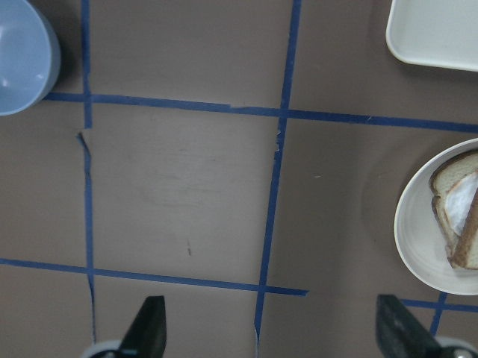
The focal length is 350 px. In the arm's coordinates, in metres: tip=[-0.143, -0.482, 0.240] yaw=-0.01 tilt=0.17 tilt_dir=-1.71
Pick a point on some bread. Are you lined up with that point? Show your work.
Bread: pixel (453, 182)
Going straight down, the gripper lands at: (256, 171)
Offset right in the image ≈ 0.214 m
Offset up in the image ≈ -0.008 m
Image right, in the arm's axes = (cos(yaw), sin(yaw)) = (cos(-0.01), sin(-0.01)) = (1.000, -0.010)
Image up, in the arm's axes = (-sin(yaw), cos(yaw)) = (0.010, 1.000)
Move = offset right × image right + offset up × image up = 0.214 × (1.000, -0.010) + (-0.008) × (0.010, 1.000) = (0.214, -0.010) m
Goal = tip + move = (-0.143, -0.482) + (0.214, -0.010) = (0.071, -0.492) m
Length of the move = √(0.214² + (-0.010)²) = 0.214 m
Lined up (within 0.02 m)? 0.214 ≥ 0.02, so no
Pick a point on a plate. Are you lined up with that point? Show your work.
Plate: pixel (419, 236)
Going straight down, the gripper lands at: (256, 171)
Offset right in the image ≈ 0.195 m
Offset up in the image ≈ -0.082 m
Image right, in the arm's axes = (cos(yaw), sin(yaw)) = (cos(-0.01), sin(-0.01)) = (1.000, -0.010)
Image up, in the arm's axes = (-sin(yaw), cos(yaw)) = (0.010, 1.000)
Move = offset right × image right + offset up × image up = 0.195 × (1.000, -0.010) + (-0.082) × (0.010, 1.000) = (0.194, -0.084) m
Goal = tip + move = (-0.143, -0.482) + (0.194, -0.084) = (0.051, -0.566) m
Length of the move = √(0.194² + (-0.084)²) = 0.211 m
Lined up (within 0.02 m)? 0.211 ≥ 0.02, so no
